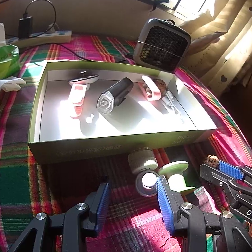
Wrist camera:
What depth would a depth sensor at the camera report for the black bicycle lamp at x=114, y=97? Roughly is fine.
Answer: 16 cm.
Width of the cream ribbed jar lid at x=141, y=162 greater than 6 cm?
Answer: No.
